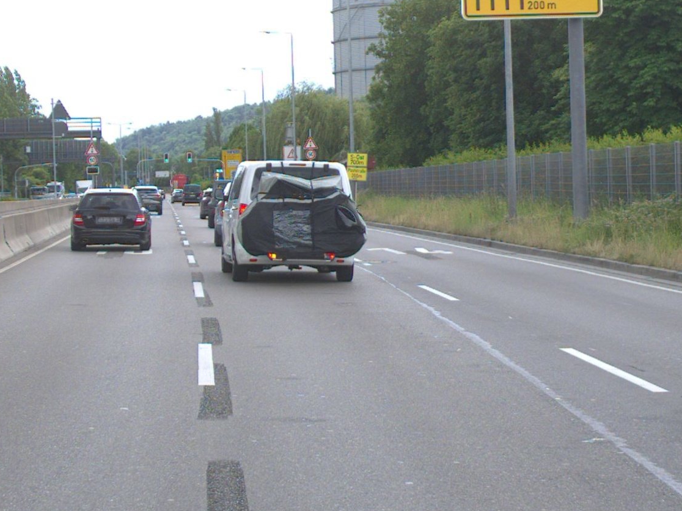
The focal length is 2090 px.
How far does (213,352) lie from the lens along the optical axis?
739 inches

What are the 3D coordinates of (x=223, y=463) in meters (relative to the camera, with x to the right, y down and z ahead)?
(-0.64, 1.13, 11.41)

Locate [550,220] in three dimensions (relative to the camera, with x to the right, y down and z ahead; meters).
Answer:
(5.05, -0.84, 50.64)

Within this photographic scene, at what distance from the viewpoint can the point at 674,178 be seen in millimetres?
43993

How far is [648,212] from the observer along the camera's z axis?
4205cm

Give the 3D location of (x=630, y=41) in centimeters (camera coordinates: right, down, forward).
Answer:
(1021, -749, 7379)

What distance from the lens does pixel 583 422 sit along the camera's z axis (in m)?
13.5

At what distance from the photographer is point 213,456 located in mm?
11678

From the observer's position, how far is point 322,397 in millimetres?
14990

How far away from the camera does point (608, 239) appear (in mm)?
41196

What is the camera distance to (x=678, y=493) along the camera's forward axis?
10535mm

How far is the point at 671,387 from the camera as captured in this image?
51.2 feet

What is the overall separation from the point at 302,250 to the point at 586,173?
1043 inches

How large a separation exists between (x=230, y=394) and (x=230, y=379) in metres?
1.00
